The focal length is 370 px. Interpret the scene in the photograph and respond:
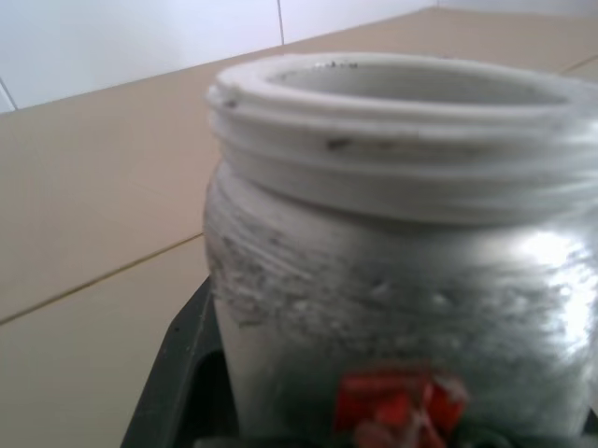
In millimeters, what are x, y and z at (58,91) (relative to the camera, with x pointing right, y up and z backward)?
(-305, 171, -459)

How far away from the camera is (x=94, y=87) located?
0.48 metres

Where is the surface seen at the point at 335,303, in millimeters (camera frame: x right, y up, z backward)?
(7, -15, -70)

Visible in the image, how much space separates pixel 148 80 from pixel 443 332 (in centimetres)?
53.7

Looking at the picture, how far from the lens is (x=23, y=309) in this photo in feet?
0.55

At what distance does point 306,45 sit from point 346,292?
23.40 inches

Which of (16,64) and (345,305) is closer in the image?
(345,305)

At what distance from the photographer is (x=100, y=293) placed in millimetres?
172

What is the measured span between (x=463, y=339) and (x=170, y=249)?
0.16m

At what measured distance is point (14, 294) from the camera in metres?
0.18

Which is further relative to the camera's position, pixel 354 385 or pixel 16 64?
pixel 16 64

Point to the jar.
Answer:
(403, 279)

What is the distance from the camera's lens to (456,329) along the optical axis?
64mm

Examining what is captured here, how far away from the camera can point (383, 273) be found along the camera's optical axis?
88mm

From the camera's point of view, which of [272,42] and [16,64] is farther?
[272,42]

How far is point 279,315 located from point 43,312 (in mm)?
152

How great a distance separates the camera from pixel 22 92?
1.444 ft

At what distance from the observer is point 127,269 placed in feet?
0.60
